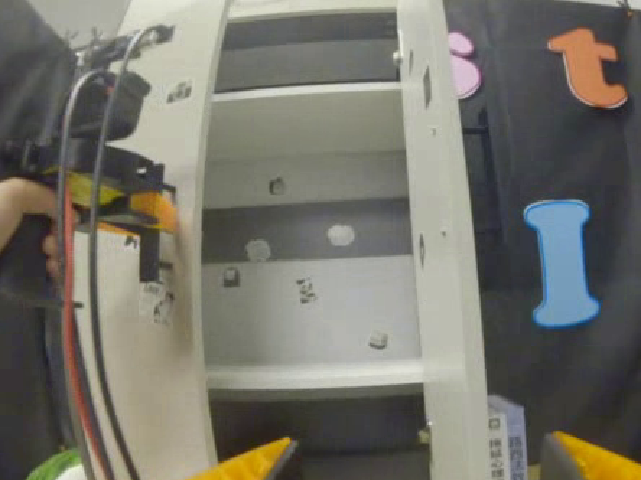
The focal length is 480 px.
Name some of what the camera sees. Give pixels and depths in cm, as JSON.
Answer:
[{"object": "pale shelf", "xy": [315, 379], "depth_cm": 51.2}, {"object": "shoe cabinet", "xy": [301, 199], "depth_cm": 80.4}]

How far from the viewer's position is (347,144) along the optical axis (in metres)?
0.768

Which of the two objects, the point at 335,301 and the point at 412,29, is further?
the point at 335,301

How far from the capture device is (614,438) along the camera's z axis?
2.334ft

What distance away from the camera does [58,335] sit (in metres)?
1.023

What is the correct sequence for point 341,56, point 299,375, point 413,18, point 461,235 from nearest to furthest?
point 461,235, point 413,18, point 299,375, point 341,56

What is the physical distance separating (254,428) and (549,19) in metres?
1.205

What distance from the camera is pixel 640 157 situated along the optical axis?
76.5cm

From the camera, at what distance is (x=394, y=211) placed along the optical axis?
2.555 feet

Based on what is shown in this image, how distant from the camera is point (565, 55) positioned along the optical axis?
33.57 inches

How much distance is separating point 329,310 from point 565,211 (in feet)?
1.626

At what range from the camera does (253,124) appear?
2.202 feet

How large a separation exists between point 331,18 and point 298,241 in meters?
0.417

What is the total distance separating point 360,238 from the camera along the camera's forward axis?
782 millimetres

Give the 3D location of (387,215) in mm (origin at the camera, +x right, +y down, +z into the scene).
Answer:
(114, -48, 780)

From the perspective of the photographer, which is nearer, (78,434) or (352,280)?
(78,434)

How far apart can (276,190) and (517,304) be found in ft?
1.651

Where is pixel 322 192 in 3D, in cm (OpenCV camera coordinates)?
(0.2, -9.4, 80.1)
